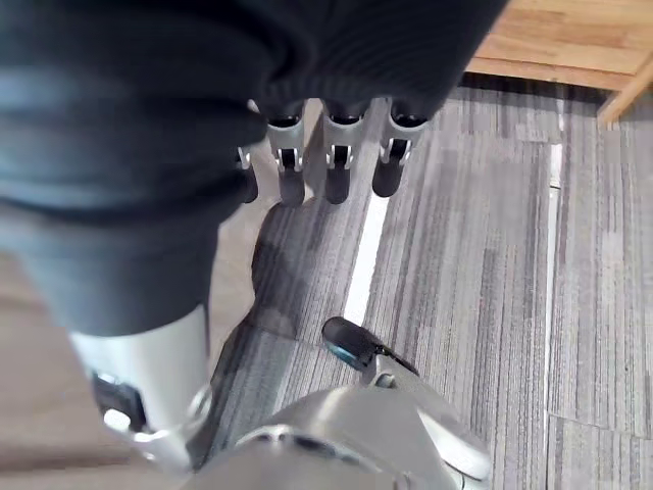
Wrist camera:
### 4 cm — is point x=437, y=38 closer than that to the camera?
no

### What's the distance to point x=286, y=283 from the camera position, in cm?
About 67.3 cm from the camera.

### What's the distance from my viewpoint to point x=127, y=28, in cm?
Point x=127, y=28 sits about 4.3 cm away.

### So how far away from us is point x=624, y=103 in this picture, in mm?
Roughly 652 mm.

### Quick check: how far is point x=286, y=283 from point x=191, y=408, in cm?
~57.6 cm

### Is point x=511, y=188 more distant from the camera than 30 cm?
yes

